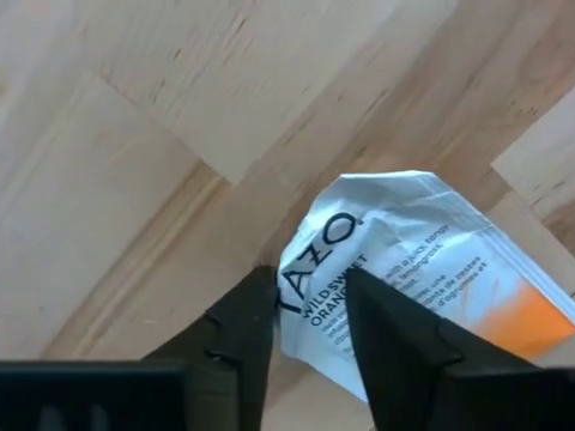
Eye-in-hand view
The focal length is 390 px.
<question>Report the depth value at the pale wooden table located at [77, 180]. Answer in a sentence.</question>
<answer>The depth is 8.3 centimeters.</answer>
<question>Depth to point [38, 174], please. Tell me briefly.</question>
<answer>Looks like 8.2 centimeters.</answer>
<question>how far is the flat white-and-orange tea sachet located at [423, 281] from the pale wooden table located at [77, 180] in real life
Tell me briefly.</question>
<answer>Looks like 7.9 centimeters.</answer>
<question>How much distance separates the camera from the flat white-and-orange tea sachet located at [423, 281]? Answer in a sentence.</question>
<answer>The depth is 8.7 centimeters.</answer>
